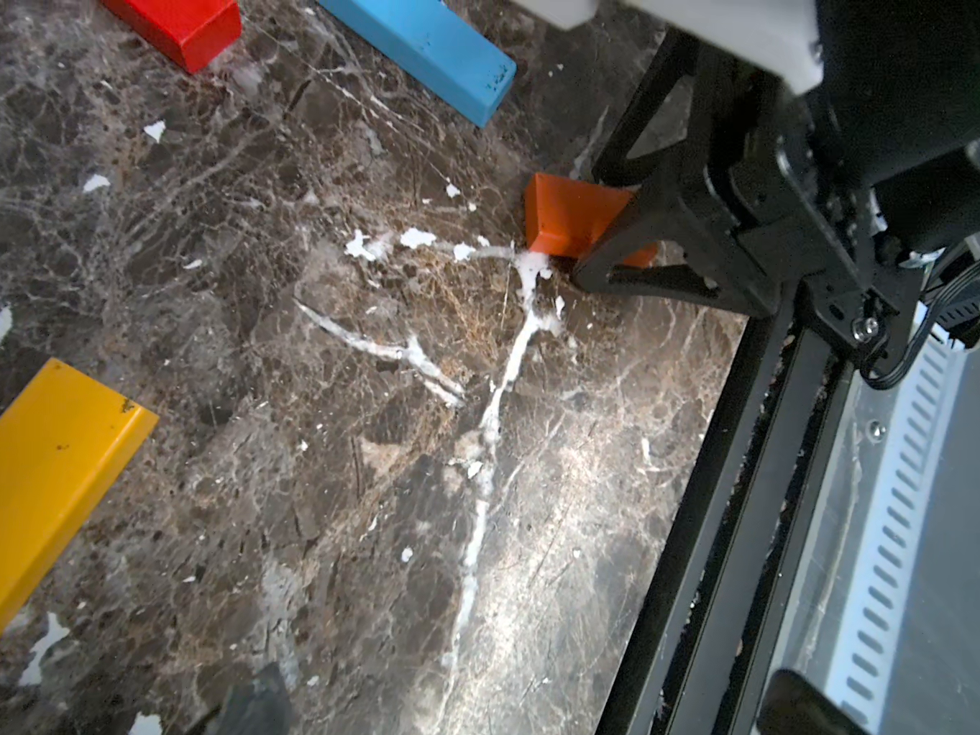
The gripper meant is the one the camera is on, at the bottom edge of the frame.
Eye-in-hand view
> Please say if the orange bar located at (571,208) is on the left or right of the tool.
right
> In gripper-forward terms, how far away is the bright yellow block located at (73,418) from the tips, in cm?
6.6 centimetres
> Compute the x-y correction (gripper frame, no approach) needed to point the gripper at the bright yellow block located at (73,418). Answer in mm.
left by 131 millimetres, up by 23 millimetres
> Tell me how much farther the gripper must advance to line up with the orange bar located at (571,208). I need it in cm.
17.0 centimetres
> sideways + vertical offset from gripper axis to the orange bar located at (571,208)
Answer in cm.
right by 2.6 centimetres, up by 6.9 centimetres
